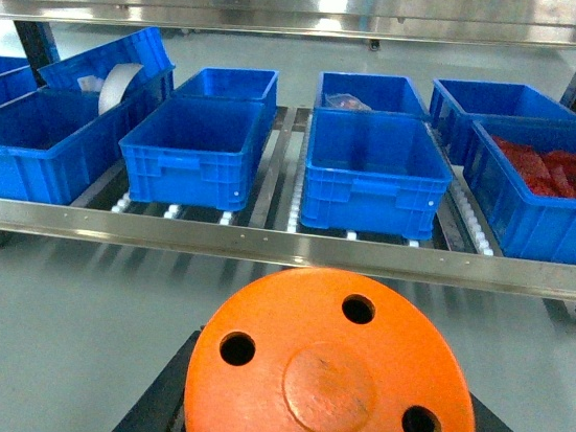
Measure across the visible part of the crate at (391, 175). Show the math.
Physical size ~ 32.0 cm
Edge pixels: (307, 165), (449, 182)
Size in pixels = sqrt((449 - 307)**2 + (182 - 165)**2) = 143 px
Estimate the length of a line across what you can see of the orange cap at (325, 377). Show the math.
Physical size ~ 4.8 cm
Edge pixels: (187, 377), (463, 377)
Size in pixels = 463 - 187 = 276 px
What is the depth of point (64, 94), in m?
1.440
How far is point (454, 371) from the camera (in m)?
0.074
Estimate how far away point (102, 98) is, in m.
1.378
